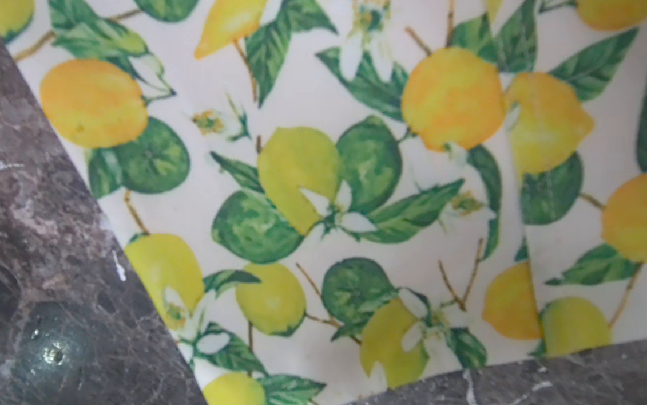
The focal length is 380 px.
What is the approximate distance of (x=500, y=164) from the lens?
99 millimetres

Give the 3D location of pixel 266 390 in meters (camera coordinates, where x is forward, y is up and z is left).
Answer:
(0.119, -0.056, 0.018)

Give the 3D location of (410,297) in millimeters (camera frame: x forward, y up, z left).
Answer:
(110, -25, -25)

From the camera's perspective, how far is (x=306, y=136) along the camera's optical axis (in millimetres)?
101

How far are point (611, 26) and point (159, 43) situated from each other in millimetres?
107

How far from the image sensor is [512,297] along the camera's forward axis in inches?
4.24

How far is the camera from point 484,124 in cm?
9.7

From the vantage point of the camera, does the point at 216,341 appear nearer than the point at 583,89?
No

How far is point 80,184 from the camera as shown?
11.2cm

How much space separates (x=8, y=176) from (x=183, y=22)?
0.072 m

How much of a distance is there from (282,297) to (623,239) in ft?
0.302

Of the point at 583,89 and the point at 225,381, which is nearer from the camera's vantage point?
the point at 583,89

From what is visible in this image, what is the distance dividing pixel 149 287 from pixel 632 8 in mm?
142

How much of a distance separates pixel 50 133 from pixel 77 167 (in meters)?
0.012

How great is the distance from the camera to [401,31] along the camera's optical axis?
0.093 meters

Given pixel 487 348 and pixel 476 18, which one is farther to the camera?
pixel 487 348

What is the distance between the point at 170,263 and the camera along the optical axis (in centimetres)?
11.3

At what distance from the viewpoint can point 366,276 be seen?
10.9cm

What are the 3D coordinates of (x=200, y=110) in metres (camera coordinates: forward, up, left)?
(0.100, 0.022, 0.032)

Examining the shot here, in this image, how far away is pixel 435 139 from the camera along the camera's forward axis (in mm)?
99

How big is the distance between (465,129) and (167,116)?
0.077 meters
